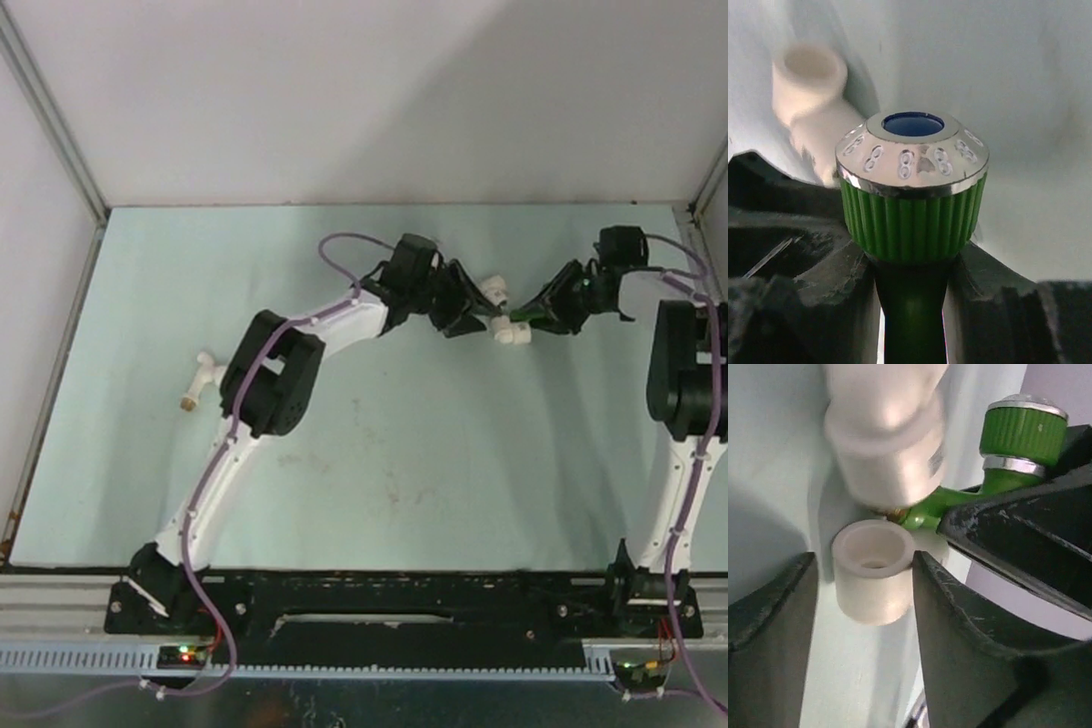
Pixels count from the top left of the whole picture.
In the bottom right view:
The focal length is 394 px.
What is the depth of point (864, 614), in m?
0.16
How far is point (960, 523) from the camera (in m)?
0.17
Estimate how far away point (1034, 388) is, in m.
0.51
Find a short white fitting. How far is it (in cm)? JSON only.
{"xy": [871, 586], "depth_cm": 14.7}
